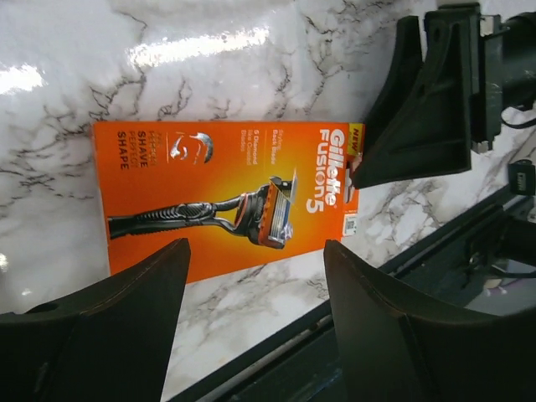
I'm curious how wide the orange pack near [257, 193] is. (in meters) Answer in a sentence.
Edge to edge, the orange pack near [257, 193] spans 0.098 m.
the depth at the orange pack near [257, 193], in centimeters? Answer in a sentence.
The orange pack near [257, 193] appears at a camera distance of 22.1 cm.
